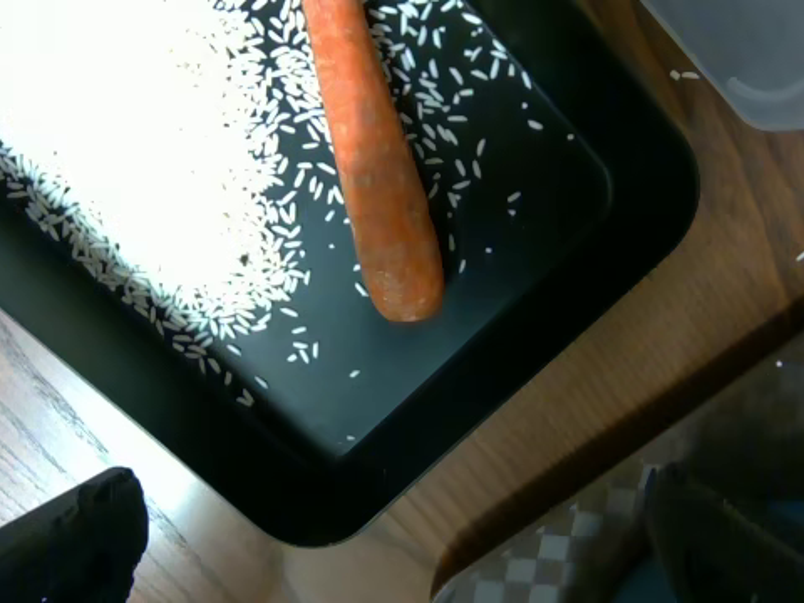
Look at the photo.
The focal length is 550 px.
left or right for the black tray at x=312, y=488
The answer is left.
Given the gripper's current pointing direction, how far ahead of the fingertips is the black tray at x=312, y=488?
About 9.2 centimeters along the axis.
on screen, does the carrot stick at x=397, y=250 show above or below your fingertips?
In the image, the carrot stick at x=397, y=250 is above the fingertips.
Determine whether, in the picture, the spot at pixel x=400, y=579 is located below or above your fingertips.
In the picture, the spot at pixel x=400, y=579 is below the fingertips.
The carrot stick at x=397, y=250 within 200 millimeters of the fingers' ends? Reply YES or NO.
YES
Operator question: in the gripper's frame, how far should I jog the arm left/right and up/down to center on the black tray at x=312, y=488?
It's 3.1 centimeters left and 9.0 centimeters down.
